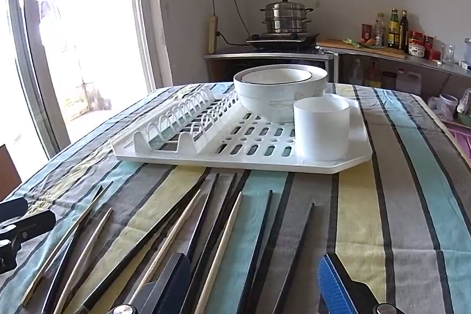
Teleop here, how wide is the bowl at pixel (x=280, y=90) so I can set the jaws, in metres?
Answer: The real-world width of the bowl at pixel (x=280, y=90) is close to 0.132 metres.
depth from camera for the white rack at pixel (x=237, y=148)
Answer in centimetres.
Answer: From the lens, the white rack at pixel (x=237, y=148) is about 36.0 centimetres away.
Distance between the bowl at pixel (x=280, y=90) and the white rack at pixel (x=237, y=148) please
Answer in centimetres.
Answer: The bowl at pixel (x=280, y=90) and the white rack at pixel (x=237, y=148) sit about 10.3 centimetres from each other.
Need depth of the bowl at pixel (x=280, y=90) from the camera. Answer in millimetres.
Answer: The z-distance from the camera to the bowl at pixel (x=280, y=90) is 353 millimetres.
